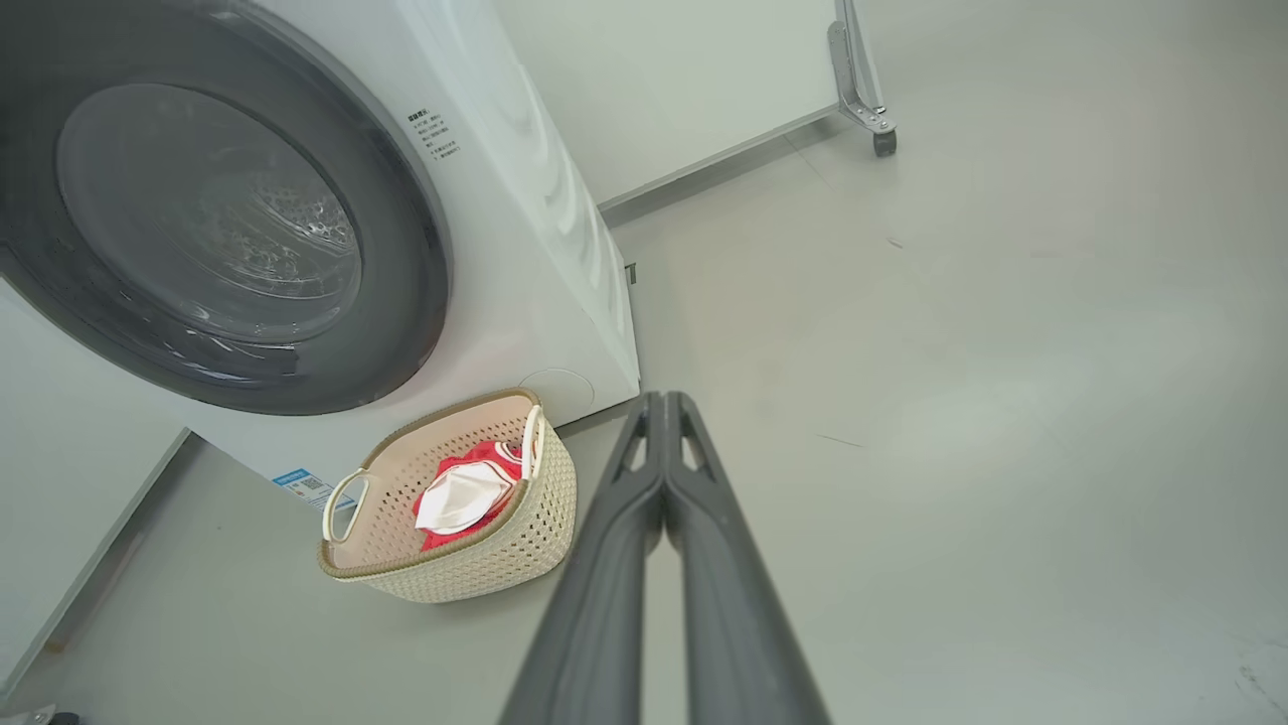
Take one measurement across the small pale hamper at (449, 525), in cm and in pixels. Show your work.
True size ≈ 24.8 cm
Edge pixels: (415, 421), (473, 596)
Size in pixels = √((473 - 415)² + (596 - 421)²) = 184 px
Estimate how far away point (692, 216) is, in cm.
108.4
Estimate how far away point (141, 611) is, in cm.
87.1
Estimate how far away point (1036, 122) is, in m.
0.847
